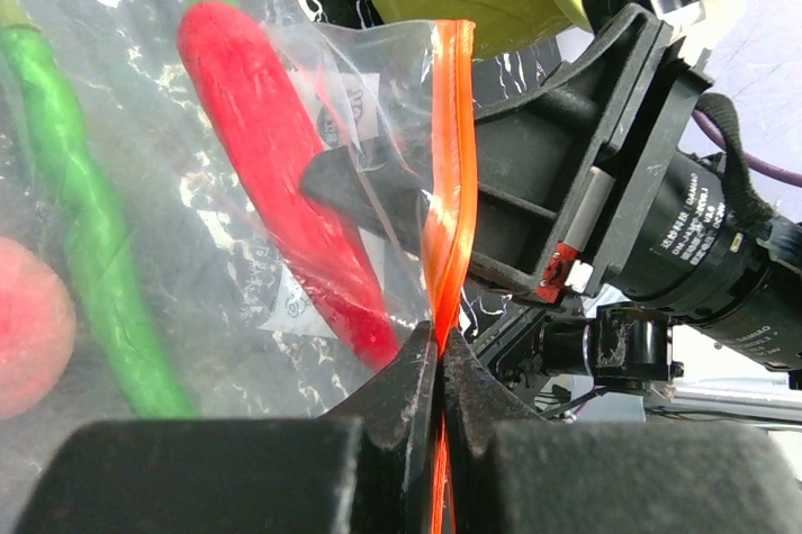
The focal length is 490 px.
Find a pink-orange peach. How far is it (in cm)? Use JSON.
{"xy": [17, 326], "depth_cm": 21.7}
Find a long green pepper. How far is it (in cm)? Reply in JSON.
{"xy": [90, 236], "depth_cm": 24.1}
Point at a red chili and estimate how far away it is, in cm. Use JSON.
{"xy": [282, 169], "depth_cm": 15.9}
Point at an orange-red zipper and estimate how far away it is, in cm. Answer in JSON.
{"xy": [451, 169], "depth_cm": 13.9}
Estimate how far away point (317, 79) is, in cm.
16.3
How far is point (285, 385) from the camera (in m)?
0.315
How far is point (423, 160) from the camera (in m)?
0.143
